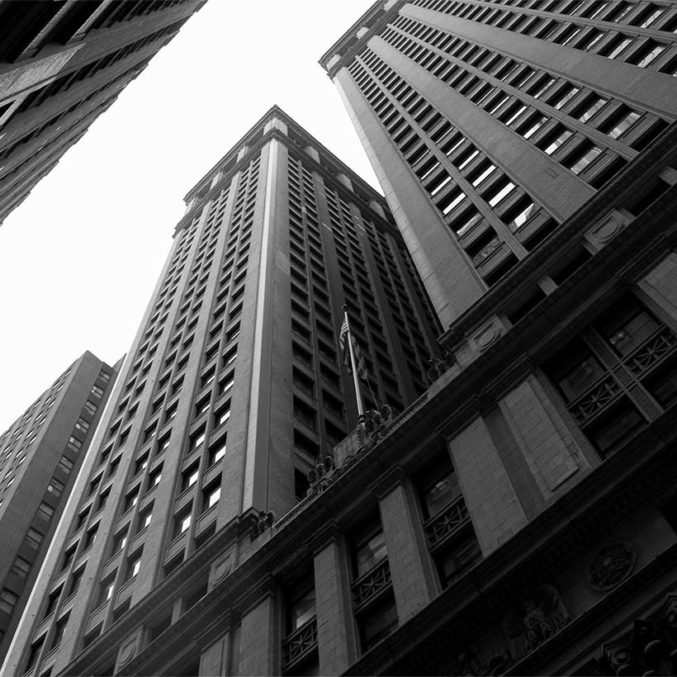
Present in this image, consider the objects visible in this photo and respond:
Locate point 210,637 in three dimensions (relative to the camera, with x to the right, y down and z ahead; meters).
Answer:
(-4.59, 10.71, 30.44)

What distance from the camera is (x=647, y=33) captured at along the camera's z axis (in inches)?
1914

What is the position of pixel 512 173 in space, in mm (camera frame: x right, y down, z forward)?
(9399, -8908, 46000)

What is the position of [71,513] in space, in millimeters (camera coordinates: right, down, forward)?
(-16329, 10726, 52000)

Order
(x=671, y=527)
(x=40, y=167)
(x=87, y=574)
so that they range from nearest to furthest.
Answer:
(x=671, y=527), (x=87, y=574), (x=40, y=167)

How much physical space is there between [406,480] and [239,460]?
1205 centimetres

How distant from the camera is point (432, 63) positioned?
7612cm

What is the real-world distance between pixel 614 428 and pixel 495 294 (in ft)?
34.6

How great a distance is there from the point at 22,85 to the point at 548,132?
2895 cm

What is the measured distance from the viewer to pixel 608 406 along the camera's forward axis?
88.2ft

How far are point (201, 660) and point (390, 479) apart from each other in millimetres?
9196

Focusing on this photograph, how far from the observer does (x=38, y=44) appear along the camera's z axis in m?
30.9

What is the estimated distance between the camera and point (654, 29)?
161 feet

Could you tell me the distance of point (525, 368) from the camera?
99.4ft

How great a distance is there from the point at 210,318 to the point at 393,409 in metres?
15.6

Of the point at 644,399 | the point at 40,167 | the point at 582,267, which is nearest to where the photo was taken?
the point at 644,399

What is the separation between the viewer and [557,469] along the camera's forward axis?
25266 millimetres

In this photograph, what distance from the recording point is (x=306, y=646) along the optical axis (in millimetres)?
27250

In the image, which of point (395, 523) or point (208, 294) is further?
point (208, 294)

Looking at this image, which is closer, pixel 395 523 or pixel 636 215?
pixel 395 523

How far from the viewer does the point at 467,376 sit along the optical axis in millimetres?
31281

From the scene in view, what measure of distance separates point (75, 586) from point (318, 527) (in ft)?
64.9
